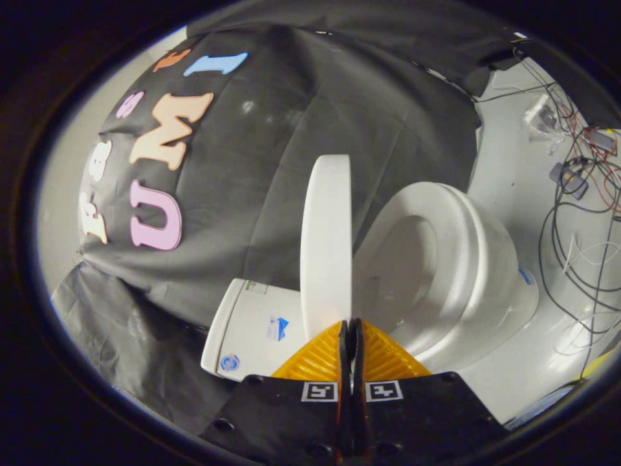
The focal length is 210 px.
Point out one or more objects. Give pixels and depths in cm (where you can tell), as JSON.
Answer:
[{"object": "tank", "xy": [251, 330], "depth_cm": 43.2}, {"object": "open bowl", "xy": [402, 272]}, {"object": "seat", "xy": [453, 252], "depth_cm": 17.9}, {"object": "white floor", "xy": [518, 362]}]

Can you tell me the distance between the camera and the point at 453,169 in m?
0.669

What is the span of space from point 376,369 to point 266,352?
1.313ft

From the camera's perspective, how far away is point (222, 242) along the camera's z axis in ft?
2.443

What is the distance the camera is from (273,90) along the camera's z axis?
0.596 metres

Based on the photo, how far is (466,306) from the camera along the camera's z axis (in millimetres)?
148

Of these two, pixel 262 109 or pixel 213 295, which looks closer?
pixel 262 109

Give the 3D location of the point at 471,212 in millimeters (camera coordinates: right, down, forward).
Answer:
(171, -28, 179)

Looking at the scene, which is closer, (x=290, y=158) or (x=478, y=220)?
(x=478, y=220)

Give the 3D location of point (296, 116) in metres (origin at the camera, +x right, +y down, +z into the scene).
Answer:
(-0.072, -0.464, 0.637)

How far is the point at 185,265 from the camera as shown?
2.484 ft

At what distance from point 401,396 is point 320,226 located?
0.128 meters

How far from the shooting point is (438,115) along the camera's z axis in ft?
1.983

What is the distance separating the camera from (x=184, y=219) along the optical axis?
0.712 meters

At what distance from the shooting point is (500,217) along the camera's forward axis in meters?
0.470

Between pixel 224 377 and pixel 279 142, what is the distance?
0.776m

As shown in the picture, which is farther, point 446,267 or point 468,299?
point 446,267

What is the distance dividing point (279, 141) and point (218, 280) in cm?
62.9
